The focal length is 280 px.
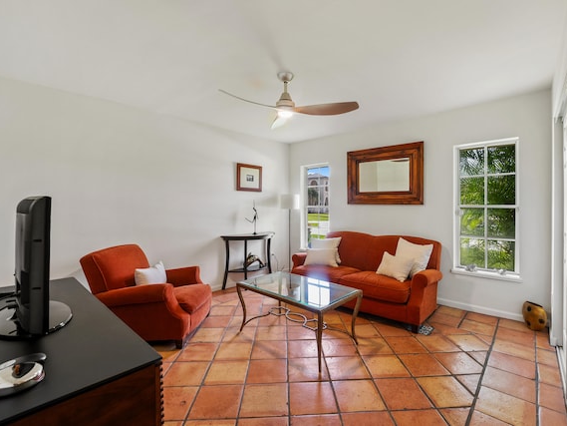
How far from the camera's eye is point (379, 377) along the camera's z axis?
2076mm

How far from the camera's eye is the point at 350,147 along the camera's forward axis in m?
4.42

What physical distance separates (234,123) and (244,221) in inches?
60.5

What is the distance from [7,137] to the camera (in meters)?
2.73

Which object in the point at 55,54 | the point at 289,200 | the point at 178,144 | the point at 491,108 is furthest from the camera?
the point at 289,200

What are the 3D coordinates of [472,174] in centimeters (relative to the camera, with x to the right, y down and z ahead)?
(227, -47, 334)

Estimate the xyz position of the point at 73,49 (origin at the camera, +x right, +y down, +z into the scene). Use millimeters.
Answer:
(-1600, -1247, 2221)

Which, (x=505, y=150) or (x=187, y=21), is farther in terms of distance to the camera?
(x=505, y=150)

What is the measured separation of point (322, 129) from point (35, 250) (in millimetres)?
3846

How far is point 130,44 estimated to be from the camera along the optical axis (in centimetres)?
213

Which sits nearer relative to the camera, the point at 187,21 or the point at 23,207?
the point at 23,207

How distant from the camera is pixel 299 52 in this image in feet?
7.11

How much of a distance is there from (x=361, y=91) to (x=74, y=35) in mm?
2400

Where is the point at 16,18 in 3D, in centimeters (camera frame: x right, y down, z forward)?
(-171, -125, 188)

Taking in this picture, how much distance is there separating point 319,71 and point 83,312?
2.36 meters

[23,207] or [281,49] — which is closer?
[23,207]

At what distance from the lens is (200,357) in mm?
2417

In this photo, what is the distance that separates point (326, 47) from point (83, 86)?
7.97 feet

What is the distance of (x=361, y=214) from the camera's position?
430 cm

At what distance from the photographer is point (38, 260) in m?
1.00

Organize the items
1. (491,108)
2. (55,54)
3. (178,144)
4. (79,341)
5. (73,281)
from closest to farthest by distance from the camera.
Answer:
(79,341), (73,281), (55,54), (491,108), (178,144)

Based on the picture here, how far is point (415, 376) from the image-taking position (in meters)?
2.08

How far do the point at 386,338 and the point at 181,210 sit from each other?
115 inches
